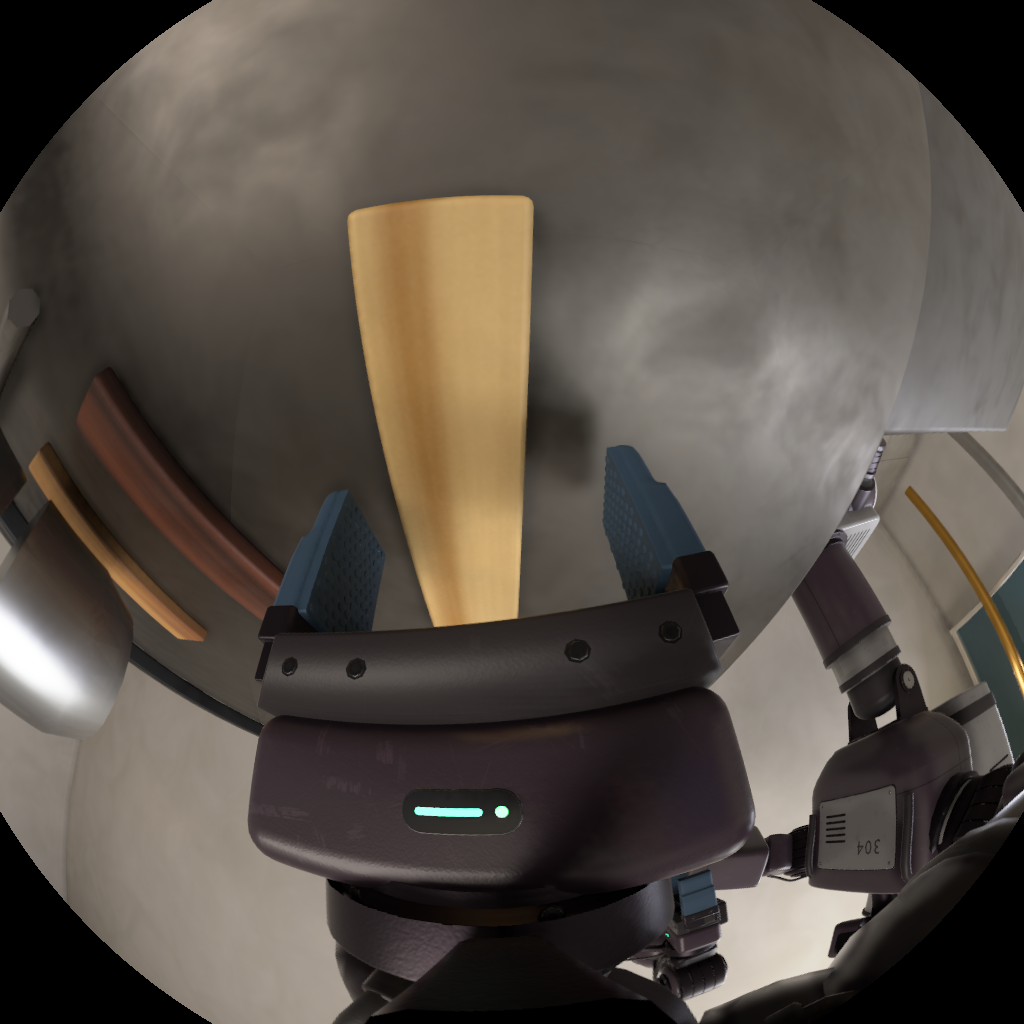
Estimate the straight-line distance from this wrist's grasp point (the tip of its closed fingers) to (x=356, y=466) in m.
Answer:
0.06

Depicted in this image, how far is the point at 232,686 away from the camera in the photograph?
34.7 cm

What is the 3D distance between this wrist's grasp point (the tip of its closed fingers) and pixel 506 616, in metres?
0.09

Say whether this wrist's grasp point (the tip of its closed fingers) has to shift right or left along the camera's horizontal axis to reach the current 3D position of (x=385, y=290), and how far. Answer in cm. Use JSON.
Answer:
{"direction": "left", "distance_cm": 2.3}

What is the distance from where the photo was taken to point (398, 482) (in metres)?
0.13

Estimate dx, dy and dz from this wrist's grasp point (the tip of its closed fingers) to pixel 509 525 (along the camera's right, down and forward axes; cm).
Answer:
(1.0, 0.7, 1.4)

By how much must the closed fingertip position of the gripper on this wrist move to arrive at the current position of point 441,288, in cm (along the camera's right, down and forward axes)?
(-0.8, -5.8, -4.9)

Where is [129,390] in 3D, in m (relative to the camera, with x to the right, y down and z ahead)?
(-0.176, -0.056, 0.089)

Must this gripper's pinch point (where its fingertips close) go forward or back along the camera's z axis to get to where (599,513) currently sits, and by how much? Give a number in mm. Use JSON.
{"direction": "forward", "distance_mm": 31}

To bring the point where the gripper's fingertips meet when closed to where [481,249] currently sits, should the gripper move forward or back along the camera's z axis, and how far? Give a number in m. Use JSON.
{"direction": "back", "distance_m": 0.056}

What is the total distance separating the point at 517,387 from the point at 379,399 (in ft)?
0.14

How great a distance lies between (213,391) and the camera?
0.10 m

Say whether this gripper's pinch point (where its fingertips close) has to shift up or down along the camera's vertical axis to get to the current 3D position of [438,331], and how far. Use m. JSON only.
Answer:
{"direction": "up", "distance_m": 0.049}

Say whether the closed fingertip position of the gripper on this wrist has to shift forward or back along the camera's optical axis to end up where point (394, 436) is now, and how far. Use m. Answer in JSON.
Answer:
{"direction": "back", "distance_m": 0.018}

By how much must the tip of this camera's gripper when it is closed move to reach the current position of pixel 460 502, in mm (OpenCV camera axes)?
(-9, -2, 4)

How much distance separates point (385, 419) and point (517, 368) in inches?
1.77

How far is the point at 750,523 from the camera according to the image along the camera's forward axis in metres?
0.18

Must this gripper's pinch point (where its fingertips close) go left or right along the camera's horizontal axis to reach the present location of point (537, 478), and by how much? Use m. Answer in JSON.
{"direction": "right", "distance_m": 0.021}

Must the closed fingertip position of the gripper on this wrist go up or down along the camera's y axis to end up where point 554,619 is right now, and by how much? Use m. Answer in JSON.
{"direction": "down", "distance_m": 0.022}

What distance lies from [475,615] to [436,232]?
0.18 meters
